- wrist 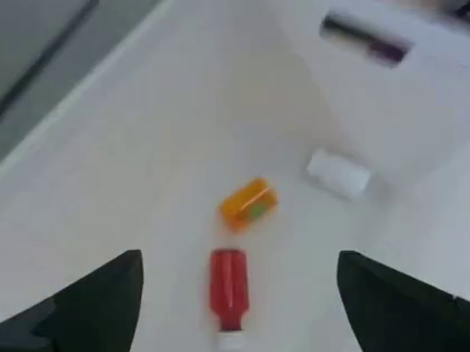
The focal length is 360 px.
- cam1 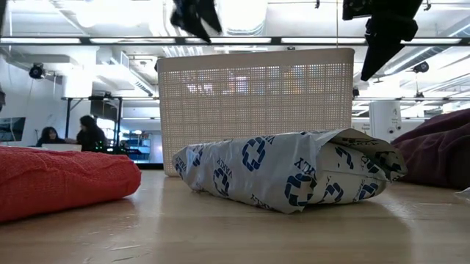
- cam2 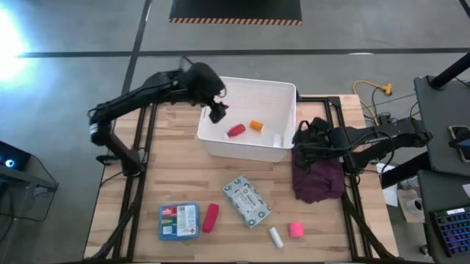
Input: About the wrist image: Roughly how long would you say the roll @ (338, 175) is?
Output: 7.8 cm end to end.
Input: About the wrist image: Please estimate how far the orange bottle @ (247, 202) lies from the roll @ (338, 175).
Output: They're about 13.0 cm apart.
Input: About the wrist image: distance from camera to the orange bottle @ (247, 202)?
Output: 43.4 cm or so.
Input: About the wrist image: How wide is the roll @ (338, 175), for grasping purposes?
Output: Around 4.8 cm, I'd say.
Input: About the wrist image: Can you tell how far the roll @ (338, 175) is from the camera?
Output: Depth: 46.4 cm.
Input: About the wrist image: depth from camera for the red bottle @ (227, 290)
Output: It's roughly 39.9 cm from the lens.
